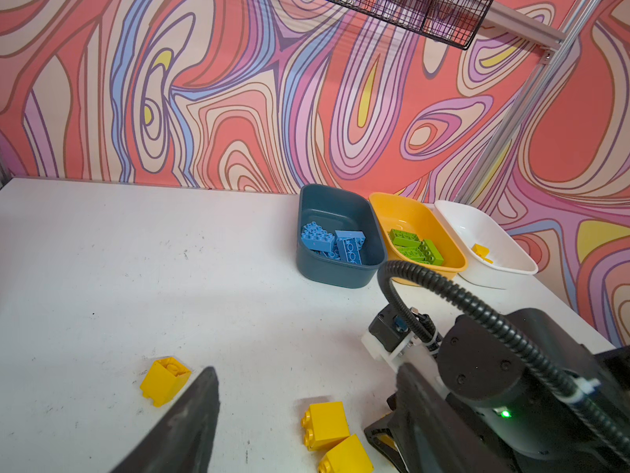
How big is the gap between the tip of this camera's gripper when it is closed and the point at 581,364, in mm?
151

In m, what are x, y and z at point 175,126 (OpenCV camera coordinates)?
(-0.297, -0.219, 0.547)

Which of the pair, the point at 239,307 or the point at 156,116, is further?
the point at 156,116

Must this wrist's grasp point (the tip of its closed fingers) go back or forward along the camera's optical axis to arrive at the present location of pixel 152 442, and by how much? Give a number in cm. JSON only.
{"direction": "back", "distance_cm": 3.3}

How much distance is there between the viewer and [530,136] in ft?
2.476

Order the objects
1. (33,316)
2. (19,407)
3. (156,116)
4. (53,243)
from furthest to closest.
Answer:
1. (156,116)
2. (53,243)
3. (33,316)
4. (19,407)

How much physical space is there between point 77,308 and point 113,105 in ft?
1.226

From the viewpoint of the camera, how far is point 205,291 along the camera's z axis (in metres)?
0.400

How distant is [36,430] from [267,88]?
1.945ft

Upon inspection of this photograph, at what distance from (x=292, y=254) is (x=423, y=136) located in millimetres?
517

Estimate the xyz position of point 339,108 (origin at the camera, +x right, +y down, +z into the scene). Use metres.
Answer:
(0.058, -0.288, 0.638)

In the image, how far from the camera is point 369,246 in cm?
53.9

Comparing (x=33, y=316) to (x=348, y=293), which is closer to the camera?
(x=33, y=316)

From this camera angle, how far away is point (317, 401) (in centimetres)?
32.6

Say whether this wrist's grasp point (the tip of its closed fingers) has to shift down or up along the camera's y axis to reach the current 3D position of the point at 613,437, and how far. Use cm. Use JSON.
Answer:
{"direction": "down", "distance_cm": 4.1}

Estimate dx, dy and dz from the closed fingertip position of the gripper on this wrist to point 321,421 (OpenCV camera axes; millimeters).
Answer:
(11, 134, 190)

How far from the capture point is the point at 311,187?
0.608 metres

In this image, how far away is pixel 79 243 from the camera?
0.403 m

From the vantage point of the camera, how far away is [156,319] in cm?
34.6

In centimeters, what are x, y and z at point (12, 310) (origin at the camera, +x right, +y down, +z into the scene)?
(-36.9, 8.4, 30.8)

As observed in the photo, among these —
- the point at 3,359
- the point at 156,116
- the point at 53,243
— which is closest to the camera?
the point at 3,359

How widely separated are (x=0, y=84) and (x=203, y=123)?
0.326m

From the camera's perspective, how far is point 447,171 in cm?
85.7

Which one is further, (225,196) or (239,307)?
(225,196)

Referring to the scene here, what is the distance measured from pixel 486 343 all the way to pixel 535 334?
0.087 ft

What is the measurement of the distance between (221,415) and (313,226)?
35.5 cm

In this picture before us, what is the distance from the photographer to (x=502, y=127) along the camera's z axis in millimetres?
804
